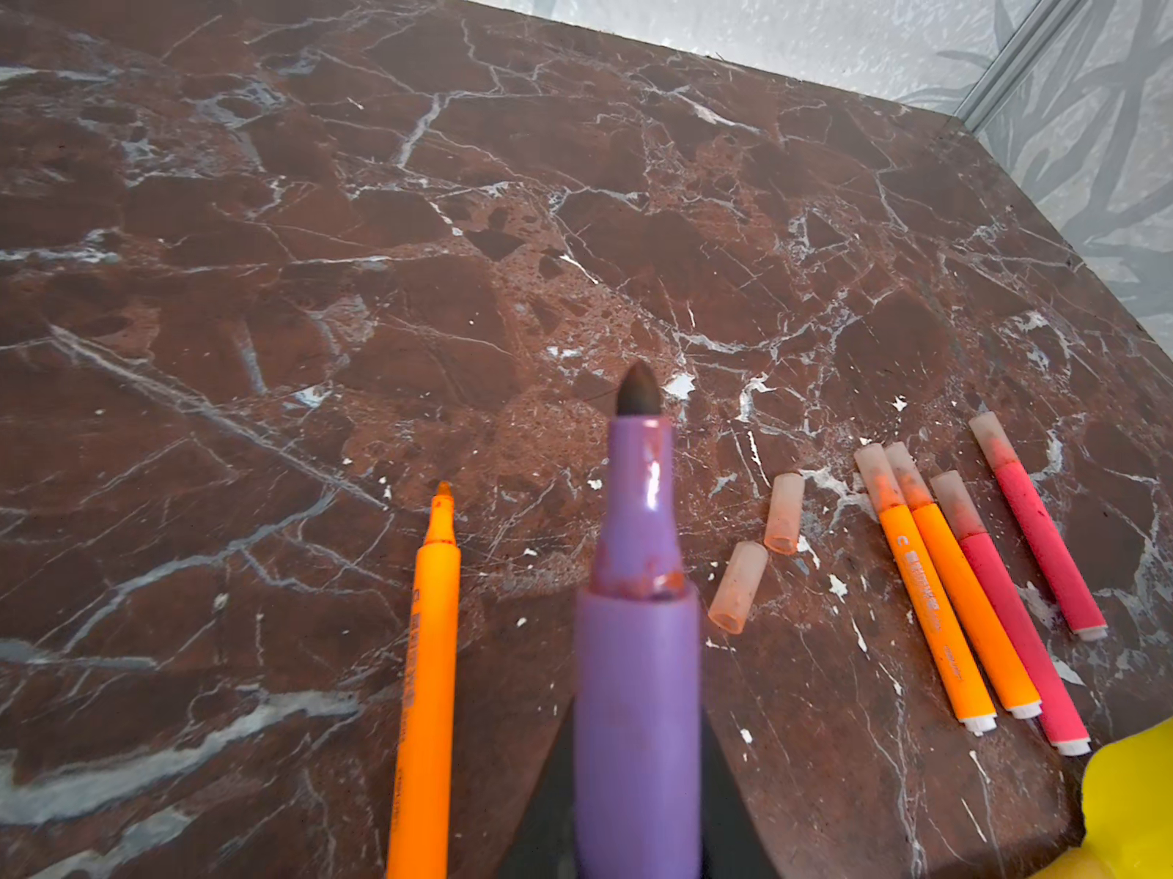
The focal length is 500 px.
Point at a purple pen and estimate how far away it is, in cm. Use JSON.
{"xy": [638, 606], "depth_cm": 5.5}
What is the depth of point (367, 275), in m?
0.244
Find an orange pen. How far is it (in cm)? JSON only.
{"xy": [946, 642], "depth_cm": 23.1}
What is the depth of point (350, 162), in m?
0.278
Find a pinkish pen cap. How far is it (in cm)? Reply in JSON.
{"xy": [986, 425], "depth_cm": 32.6}
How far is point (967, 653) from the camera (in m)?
0.228
